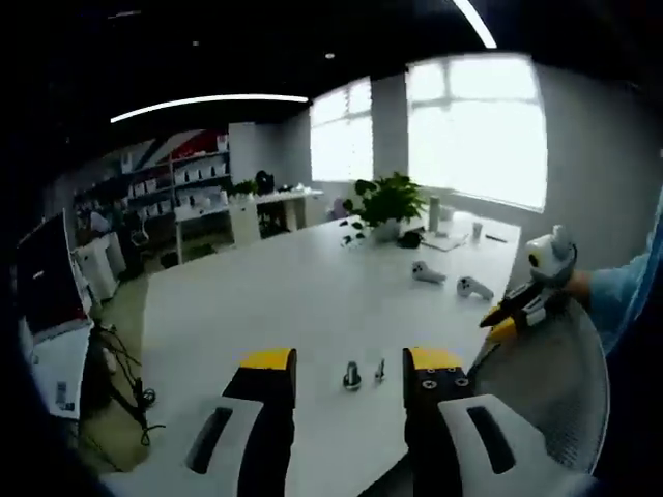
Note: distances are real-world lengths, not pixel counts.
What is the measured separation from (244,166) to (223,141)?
0.899m

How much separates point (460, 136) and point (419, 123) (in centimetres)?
61.4

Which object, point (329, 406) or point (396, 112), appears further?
point (396, 112)

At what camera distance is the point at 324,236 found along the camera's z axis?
1.268 metres

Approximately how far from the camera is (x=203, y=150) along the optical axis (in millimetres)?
4119

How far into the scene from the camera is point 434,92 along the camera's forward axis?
209.6 cm

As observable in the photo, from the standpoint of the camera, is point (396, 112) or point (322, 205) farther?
point (322, 205)

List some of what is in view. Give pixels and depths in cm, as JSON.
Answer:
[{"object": "potted plant", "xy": [385, 207], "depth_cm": 107.9}]

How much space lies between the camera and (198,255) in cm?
292.4

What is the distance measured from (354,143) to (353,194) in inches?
35.71

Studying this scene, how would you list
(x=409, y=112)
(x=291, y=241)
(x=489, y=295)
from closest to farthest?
(x=489, y=295) < (x=291, y=241) < (x=409, y=112)

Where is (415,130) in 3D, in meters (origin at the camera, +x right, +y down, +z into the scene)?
(0.941, -1.624, 2.504)

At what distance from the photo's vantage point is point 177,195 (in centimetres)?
390.0

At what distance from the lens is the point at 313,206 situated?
12.013 feet

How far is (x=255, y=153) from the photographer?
4850 millimetres

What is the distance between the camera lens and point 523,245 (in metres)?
1.835

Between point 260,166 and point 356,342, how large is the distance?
5568 mm

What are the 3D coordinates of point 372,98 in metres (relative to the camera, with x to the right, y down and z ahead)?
(0.427, -2.435, 2.843)
